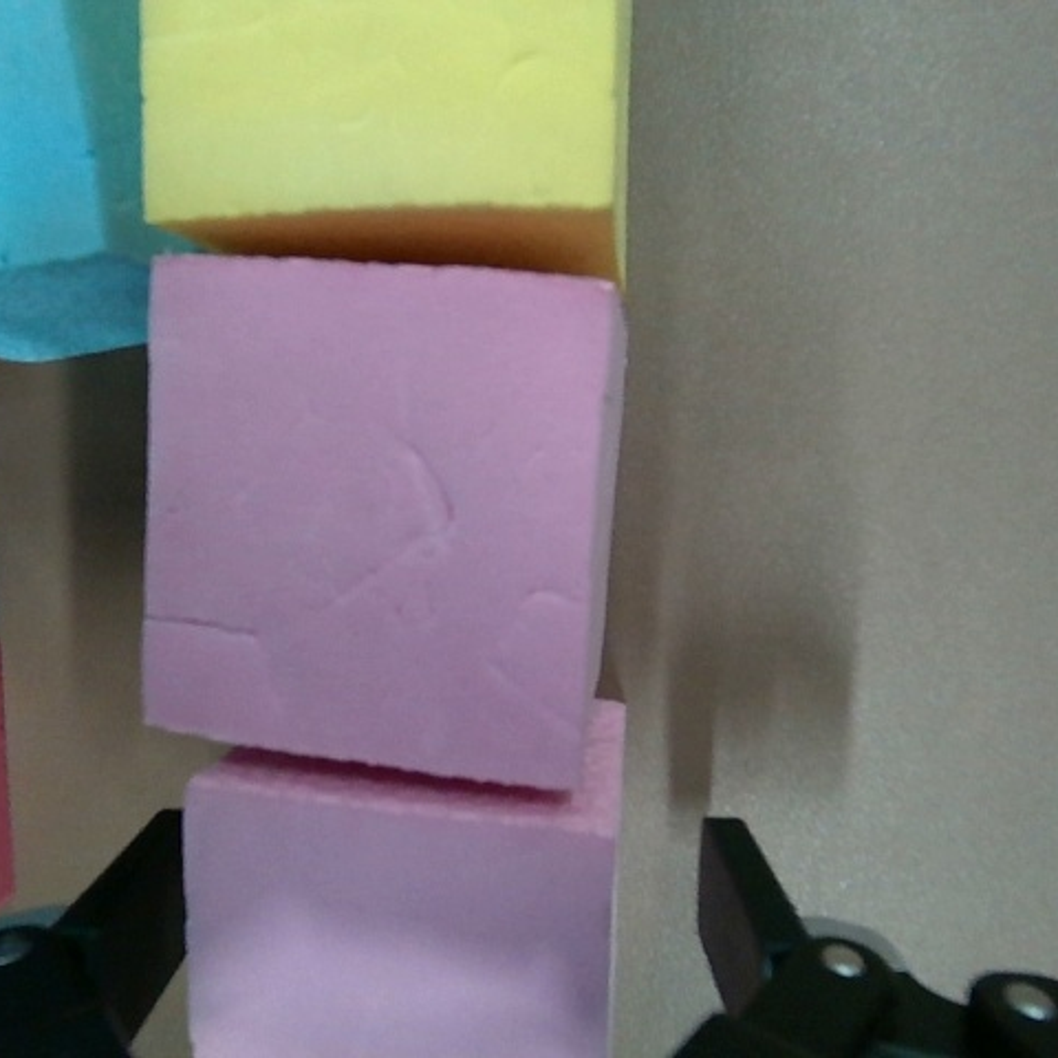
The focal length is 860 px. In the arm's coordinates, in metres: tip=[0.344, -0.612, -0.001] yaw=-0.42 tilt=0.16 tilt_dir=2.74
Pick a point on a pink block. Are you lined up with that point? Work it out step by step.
Pink block: at (404, 913)
Going straight down, the gripper lands at: (453, 861)
Gap right in the picture ≈ 0.005 m (measured parallel to the ground, though from here the point appears left of the landing spot)
Gap up in the picture ≈ 0.018 m (measured parallel to the ground, though from here the point appears below the landing spot)
Picture right, in the arm's axes = (cos(yaw), sin(yaw)) = (cos(-0.42), sin(-0.42)) = (0.913, -0.408)
Picture up, in the arm's axes = (-sin(yaw), cos(yaw)) = (0.408, 0.913)
Move = gap right × picture right + gap up × picture up = 0.005 × (0.913, -0.408) + 0.018 × (0.408, 0.913) = (0.012, 0.014) m
Target = tip + move = (0.344, -0.612) + (0.012, 0.014) = (0.356, -0.598) m
Length of the move = √(0.012² + 0.014²) = 0.018 m
Lined up (within 0.02 m)? 0.018 < 0.02, so yes
